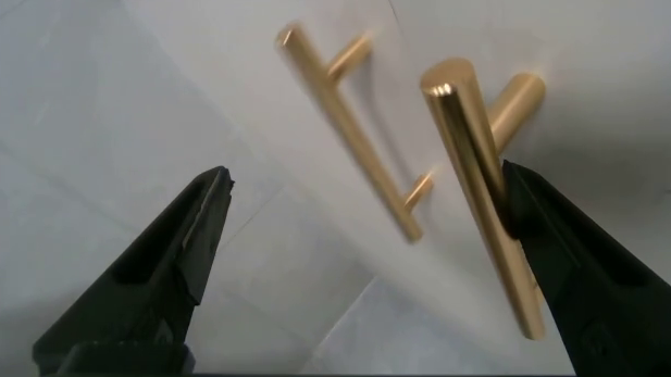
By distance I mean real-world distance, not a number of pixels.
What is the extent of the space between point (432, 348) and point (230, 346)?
0.39m

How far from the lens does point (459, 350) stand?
0.66 m

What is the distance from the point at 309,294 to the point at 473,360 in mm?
334

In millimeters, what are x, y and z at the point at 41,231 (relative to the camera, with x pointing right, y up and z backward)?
(-374, -56, -454)

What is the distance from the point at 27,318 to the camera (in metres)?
0.48

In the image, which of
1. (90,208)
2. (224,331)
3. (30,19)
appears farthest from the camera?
(224,331)

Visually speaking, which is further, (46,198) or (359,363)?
(359,363)

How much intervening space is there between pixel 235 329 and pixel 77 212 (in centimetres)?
34.1

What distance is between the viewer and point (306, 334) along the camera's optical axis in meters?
0.78

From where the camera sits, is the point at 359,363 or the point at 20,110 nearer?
the point at 20,110

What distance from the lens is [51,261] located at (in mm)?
472

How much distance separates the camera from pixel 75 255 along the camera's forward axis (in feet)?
1.59

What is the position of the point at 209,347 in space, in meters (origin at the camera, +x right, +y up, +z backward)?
(-0.227, -0.286, -0.641)

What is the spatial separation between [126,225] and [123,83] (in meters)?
0.20

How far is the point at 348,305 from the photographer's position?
32.12 inches

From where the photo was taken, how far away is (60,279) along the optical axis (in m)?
0.49

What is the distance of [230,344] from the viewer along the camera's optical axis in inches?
26.38

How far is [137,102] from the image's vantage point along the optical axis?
0.44 m

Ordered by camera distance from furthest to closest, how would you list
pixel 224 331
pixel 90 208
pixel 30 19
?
pixel 224 331 > pixel 90 208 > pixel 30 19

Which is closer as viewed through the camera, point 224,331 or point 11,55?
point 11,55

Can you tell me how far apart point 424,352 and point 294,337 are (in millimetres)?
271

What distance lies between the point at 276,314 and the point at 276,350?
92 mm

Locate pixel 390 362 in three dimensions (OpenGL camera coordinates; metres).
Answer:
(0.112, -0.352, -0.716)
